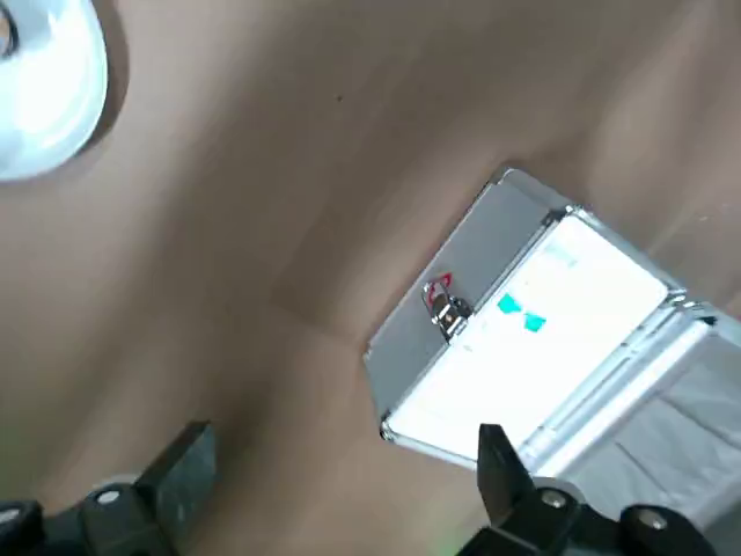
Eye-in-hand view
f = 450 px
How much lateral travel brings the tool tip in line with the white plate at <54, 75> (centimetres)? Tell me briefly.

22.2 centimeters left to line up with the white plate at <54, 75>.

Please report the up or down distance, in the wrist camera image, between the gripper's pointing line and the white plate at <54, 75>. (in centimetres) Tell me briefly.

Jog 17.8 centimeters up.

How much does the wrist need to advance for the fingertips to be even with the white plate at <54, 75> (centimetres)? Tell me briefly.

Roughly 18.2 centimeters ahead of the tips.

